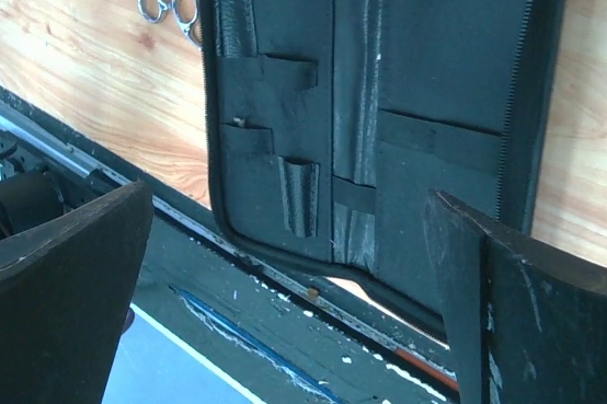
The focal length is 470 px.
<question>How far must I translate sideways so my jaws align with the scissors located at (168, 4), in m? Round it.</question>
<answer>Left: 0.09m.</answer>
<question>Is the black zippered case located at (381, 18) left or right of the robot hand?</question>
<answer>Right.</answer>
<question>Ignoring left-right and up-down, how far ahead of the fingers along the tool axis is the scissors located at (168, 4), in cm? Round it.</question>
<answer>21cm.</answer>
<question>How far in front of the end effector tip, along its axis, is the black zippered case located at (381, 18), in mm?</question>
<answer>128mm.</answer>
